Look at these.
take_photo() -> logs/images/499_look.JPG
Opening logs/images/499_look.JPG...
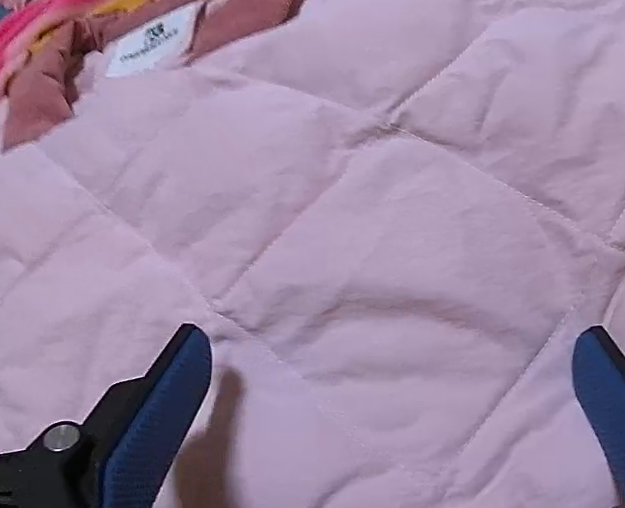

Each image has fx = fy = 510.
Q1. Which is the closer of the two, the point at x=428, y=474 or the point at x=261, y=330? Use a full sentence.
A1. Of the point at x=428, y=474 and the point at x=261, y=330, the lower depth value goes to the point at x=428, y=474.

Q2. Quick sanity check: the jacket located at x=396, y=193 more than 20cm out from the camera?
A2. no

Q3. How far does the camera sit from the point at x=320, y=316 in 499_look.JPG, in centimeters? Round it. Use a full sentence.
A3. The camera sees the point at x=320, y=316 in 499_look.JPG at a depth of 12cm.

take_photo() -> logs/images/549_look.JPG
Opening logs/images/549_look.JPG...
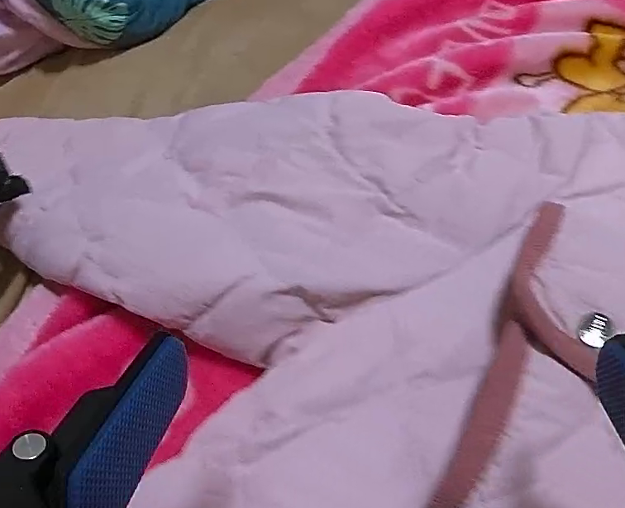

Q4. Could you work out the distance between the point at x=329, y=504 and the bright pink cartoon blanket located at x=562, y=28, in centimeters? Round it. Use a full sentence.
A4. The real-world distance between the point at x=329, y=504 and the bright pink cartoon blanket located at x=562, y=28 is approximately 41cm.

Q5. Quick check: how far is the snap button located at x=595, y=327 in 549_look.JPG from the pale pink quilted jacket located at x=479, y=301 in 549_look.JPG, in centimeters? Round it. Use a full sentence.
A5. The Euclidean distance from the snap button located at x=595, y=327 in 549_look.JPG to the pale pink quilted jacket located at x=479, y=301 in 549_look.JPG measures 6cm.

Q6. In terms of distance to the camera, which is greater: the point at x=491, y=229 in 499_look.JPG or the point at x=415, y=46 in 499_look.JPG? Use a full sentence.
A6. Between the point at x=491, y=229 in 499_look.JPG and the point at x=415, y=46 in 499_look.JPG, the one lying at greater depth is the point at x=415, y=46 in 499_look.JPG.

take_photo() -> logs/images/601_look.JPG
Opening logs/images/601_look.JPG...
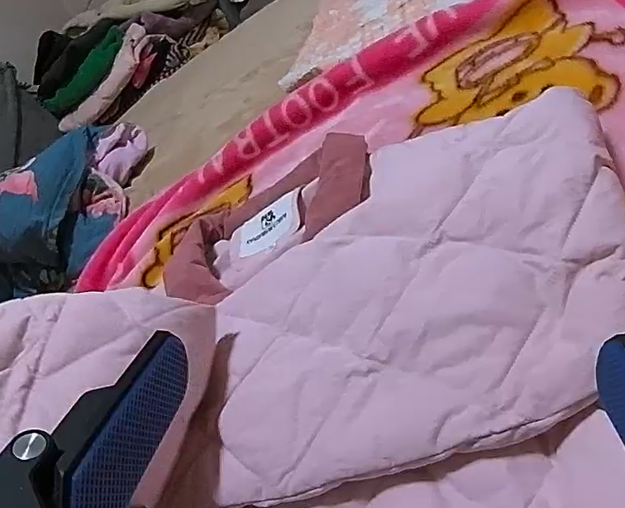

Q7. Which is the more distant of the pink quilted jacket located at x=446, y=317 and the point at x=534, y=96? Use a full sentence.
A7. Of the pink quilted jacket located at x=446, y=317 and the point at x=534, y=96, the more distant from the viewpoint is the point at x=534, y=96.

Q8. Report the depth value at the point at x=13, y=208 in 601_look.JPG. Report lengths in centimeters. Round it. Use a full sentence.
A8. The distance from the camera to the point at x=13, y=208 in 601_look.JPG is 84cm.

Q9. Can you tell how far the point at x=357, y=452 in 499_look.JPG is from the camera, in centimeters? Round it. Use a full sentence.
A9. From the lens, the point at x=357, y=452 in 499_look.JPG is about 11cm away.

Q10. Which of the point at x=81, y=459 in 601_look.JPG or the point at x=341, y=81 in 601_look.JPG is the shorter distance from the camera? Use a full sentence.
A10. Of the point at x=81, y=459 in 601_look.JPG and the point at x=341, y=81 in 601_look.JPG, the camera is closer to the point at x=81, y=459 in 601_look.JPG.

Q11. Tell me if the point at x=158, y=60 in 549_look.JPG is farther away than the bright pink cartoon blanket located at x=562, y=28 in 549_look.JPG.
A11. yes

